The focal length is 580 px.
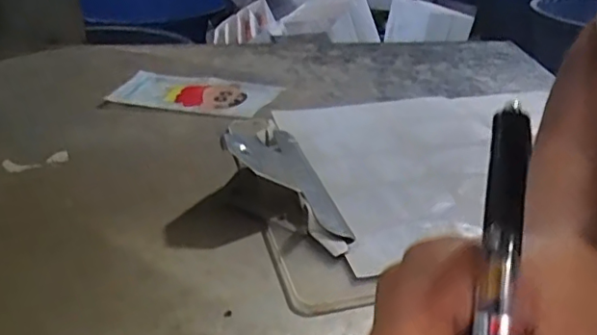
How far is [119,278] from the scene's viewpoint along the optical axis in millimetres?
295

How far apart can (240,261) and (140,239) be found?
0.064m

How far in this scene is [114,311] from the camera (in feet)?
0.902

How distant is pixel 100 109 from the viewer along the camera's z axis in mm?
490

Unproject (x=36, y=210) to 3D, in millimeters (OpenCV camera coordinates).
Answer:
(-157, 26, 349)

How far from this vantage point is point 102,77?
1.840 ft

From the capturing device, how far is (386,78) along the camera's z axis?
0.573m

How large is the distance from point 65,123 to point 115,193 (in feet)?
0.346

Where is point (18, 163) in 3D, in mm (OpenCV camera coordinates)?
(-196, -3, 408)

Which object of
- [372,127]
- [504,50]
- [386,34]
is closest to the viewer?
[372,127]

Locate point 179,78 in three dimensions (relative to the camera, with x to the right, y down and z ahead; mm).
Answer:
(-114, -85, 557)

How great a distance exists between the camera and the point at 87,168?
404 mm

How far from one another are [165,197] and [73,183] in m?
0.066

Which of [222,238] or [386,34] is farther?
[386,34]

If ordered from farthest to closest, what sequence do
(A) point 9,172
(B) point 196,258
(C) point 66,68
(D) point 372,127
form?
(C) point 66,68
(D) point 372,127
(A) point 9,172
(B) point 196,258

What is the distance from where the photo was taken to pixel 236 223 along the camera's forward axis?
34.0 centimetres

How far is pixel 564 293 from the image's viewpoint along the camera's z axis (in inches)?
6.92

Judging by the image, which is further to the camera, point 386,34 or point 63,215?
point 386,34

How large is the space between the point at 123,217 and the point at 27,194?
69mm

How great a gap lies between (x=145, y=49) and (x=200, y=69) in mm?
103

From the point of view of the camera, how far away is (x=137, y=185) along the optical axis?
1.276 feet

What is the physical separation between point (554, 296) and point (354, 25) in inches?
47.09

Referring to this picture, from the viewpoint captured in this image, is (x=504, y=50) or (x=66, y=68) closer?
(x=66, y=68)
